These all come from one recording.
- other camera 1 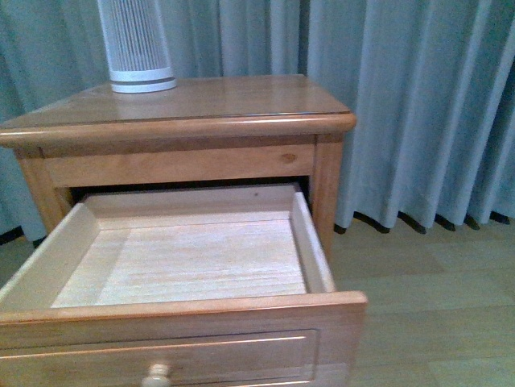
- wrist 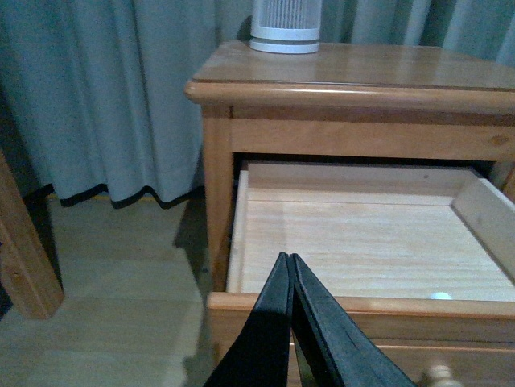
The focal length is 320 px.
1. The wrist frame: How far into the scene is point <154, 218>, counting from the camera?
989 millimeters
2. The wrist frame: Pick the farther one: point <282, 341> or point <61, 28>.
point <61, 28>
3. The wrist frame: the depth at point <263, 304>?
75 millimeters
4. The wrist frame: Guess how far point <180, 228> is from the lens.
948 millimeters
